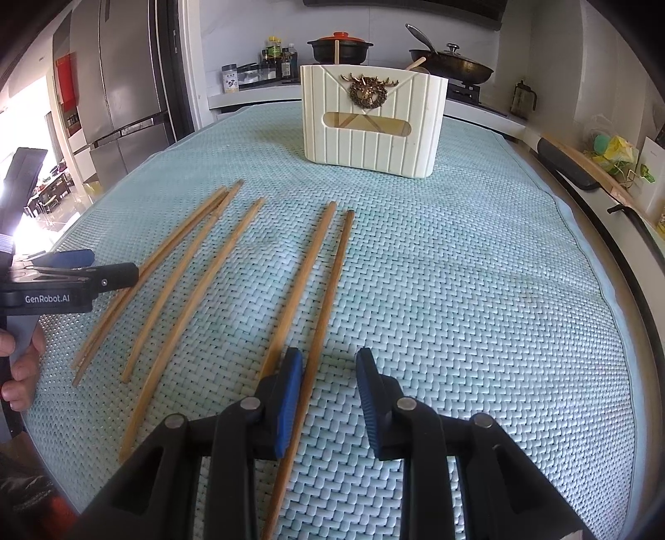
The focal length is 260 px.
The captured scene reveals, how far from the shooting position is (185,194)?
0.26 meters

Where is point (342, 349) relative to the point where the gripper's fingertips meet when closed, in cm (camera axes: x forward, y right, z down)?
(0.4, 0.6, -0.4)

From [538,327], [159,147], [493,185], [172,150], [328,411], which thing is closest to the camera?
[328,411]

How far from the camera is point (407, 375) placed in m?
0.12

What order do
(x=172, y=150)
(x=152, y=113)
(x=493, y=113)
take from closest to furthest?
(x=172, y=150) → (x=493, y=113) → (x=152, y=113)

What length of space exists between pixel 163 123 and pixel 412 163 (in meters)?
0.97

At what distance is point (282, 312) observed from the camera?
0.479ft

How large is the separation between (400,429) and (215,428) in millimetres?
57

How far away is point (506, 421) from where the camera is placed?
0.10m

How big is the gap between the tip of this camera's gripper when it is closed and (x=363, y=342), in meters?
0.02

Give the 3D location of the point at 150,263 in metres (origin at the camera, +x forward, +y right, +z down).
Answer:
(0.175, -0.149, -0.020)

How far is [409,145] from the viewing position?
0.23m

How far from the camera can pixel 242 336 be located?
136 mm

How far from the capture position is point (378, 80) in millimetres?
186

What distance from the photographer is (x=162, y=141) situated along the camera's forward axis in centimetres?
73.8

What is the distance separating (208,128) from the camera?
0.49m

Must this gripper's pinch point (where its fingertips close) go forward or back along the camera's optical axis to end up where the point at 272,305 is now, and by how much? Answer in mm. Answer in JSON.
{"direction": "forward", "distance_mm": 20}

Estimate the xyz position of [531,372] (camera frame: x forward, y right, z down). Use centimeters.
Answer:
(11.5, 12.6, 5.3)

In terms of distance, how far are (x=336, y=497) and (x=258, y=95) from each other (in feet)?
2.98

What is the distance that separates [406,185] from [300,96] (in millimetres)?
598

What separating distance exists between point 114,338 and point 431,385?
0.20 metres

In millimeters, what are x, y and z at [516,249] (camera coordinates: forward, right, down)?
(188, 174, -35)

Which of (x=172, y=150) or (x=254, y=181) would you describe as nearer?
(x=254, y=181)

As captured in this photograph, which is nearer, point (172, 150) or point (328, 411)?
point (328, 411)

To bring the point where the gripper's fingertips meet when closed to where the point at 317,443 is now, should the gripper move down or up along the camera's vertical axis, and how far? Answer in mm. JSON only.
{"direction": "down", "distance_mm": 34}

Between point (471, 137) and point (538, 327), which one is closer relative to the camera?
point (538, 327)

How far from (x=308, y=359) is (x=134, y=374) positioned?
0.11 meters
